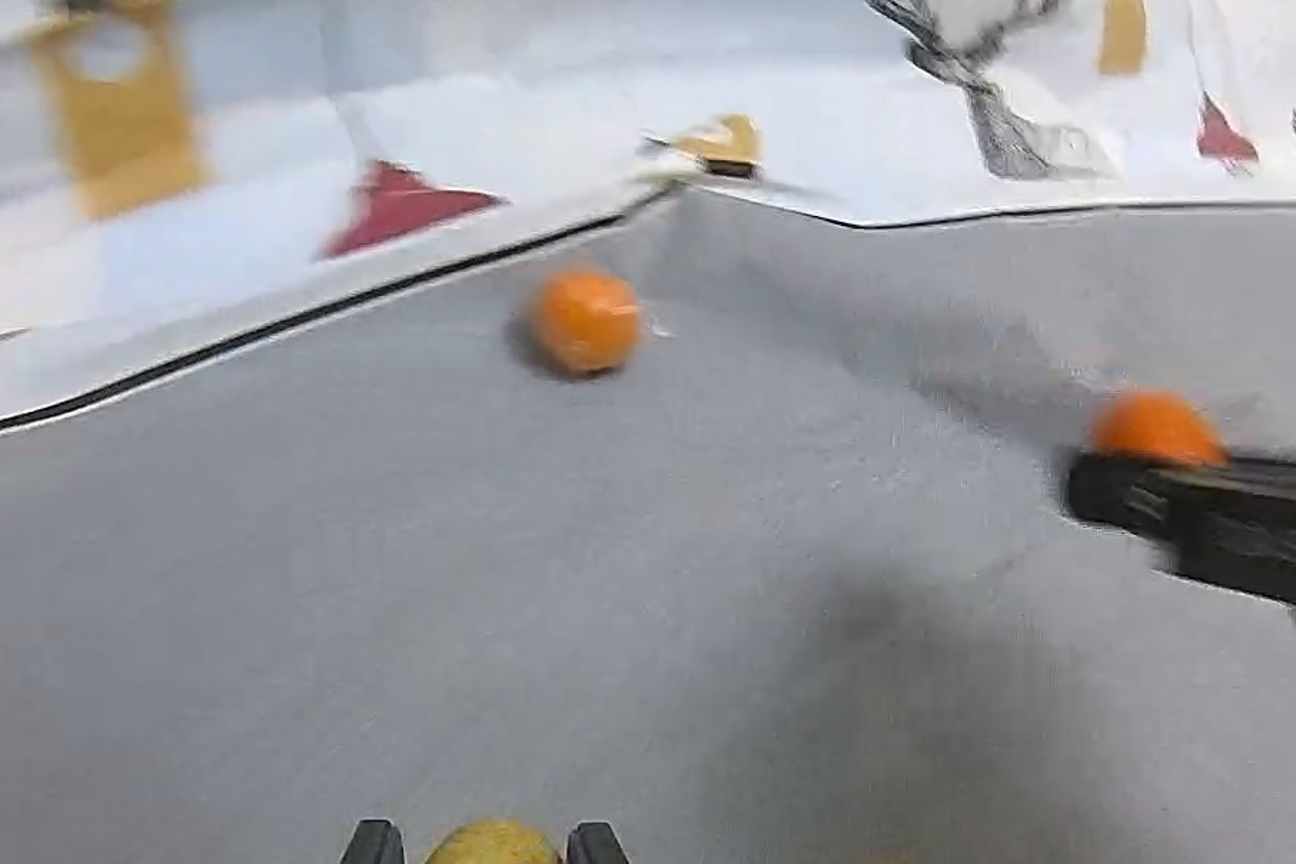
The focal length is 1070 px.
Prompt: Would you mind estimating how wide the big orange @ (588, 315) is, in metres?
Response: Somewhere near 0.041 metres.

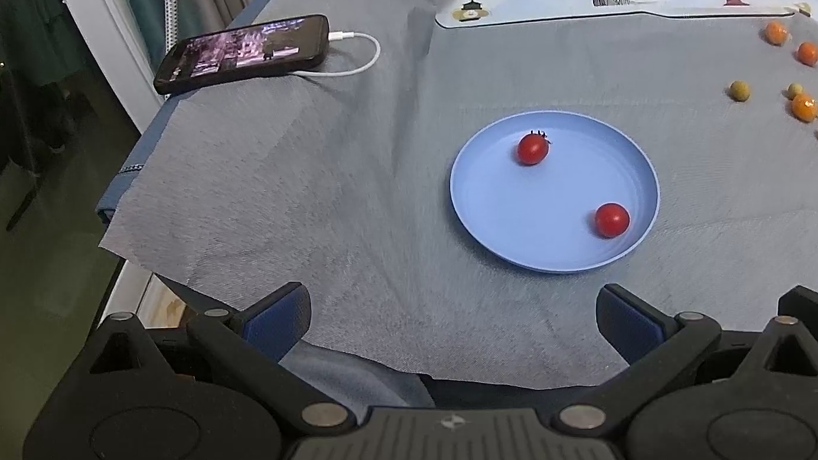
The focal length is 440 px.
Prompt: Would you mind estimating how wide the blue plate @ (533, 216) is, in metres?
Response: Somewhere near 0.200 metres.

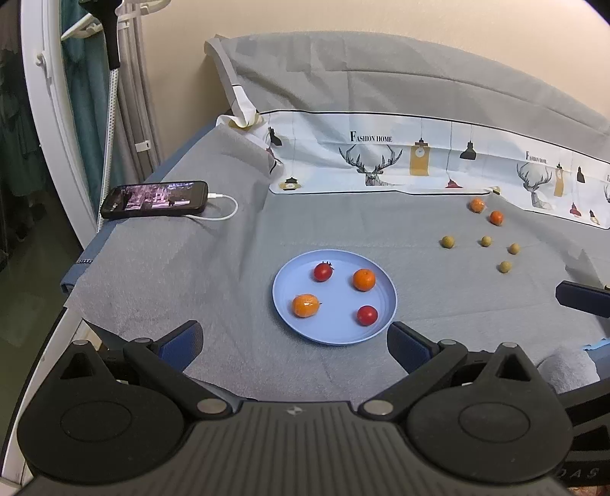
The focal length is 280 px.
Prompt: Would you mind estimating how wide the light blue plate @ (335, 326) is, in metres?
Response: Somewhere near 0.200 metres.

